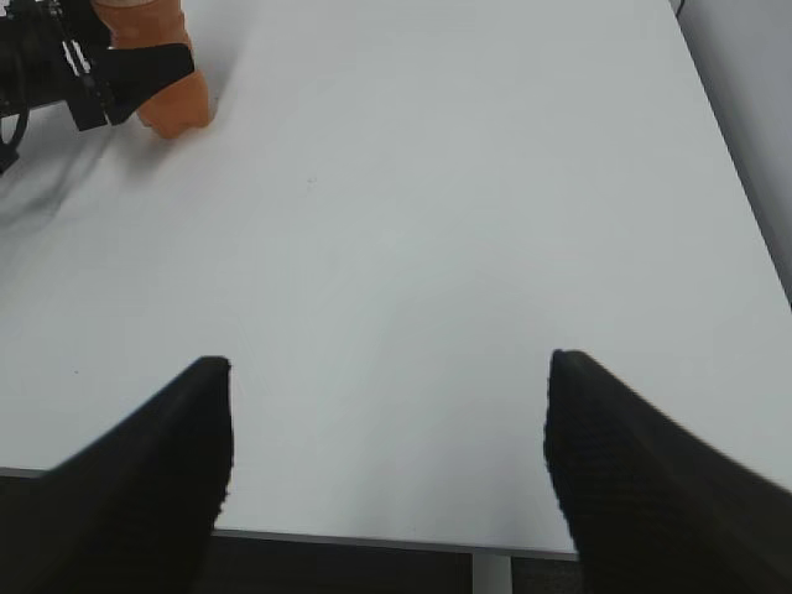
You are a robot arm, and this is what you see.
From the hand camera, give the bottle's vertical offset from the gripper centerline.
up by 0.06 m
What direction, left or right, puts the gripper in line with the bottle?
left
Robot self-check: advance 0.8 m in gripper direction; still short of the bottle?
no
